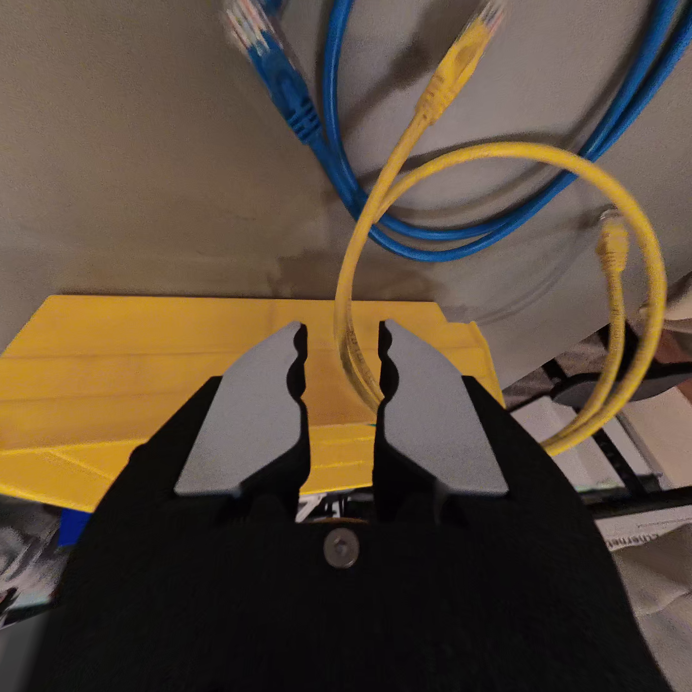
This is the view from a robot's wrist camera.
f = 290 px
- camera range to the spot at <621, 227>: 183 mm.
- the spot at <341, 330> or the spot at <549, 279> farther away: The spot at <549, 279>.
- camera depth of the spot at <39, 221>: 146 mm.
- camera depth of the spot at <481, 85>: 125 mm.
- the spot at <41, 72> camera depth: 105 mm.
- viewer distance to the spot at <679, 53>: 120 mm.
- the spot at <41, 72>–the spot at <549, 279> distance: 308 mm.
